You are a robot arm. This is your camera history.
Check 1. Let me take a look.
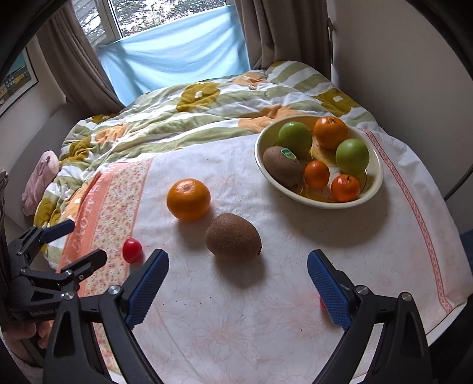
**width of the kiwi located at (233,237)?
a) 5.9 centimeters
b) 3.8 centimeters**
a)

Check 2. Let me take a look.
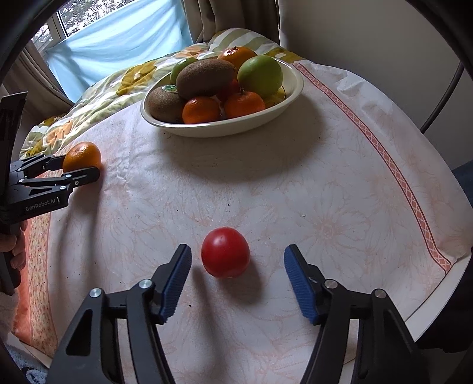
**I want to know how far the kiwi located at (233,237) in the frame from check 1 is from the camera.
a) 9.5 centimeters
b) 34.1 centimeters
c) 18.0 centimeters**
c)

